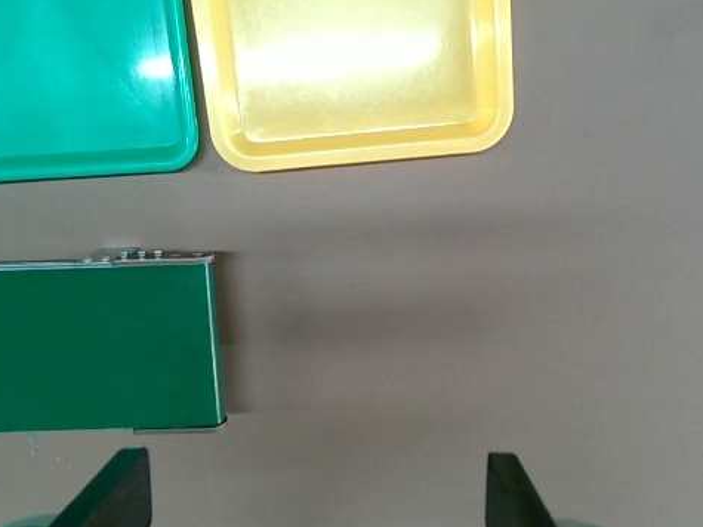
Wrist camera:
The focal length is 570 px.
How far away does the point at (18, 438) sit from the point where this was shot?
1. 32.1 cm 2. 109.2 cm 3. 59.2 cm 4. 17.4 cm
3.
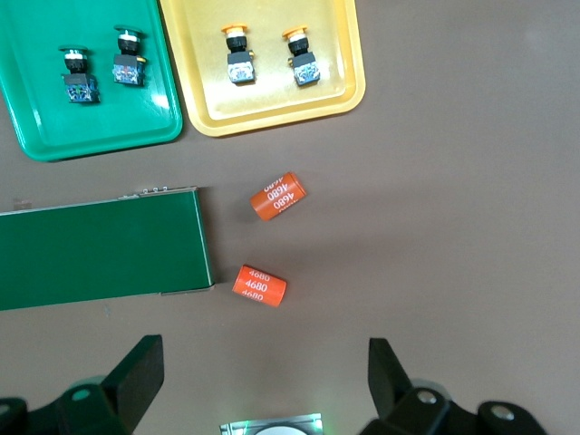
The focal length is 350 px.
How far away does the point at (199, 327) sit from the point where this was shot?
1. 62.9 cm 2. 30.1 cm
1.
